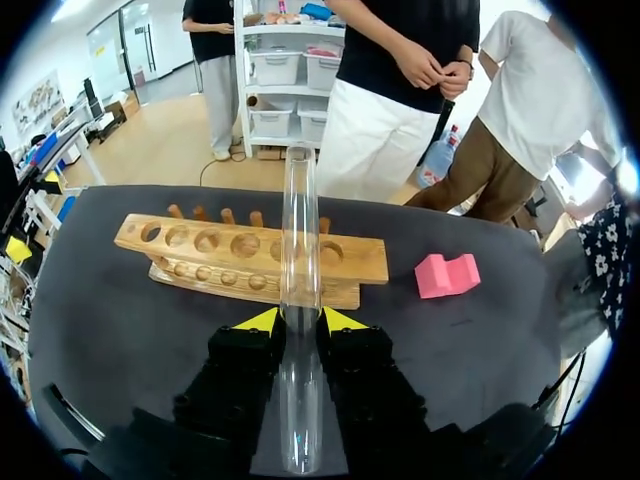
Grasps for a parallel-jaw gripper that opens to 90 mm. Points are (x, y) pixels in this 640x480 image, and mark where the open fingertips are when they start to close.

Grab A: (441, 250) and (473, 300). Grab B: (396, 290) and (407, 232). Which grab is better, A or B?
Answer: A

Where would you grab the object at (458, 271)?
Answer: [[437, 304], [448, 257]]

